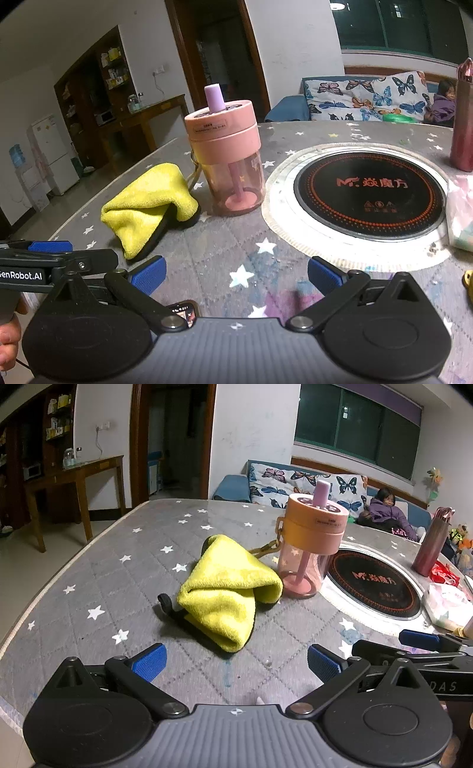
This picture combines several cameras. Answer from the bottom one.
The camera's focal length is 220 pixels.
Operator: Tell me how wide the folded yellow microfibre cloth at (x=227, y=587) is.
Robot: 0.08 metres
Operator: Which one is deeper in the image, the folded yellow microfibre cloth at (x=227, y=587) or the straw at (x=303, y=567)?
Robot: the straw
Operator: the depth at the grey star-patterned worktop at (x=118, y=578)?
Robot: 0.30 metres
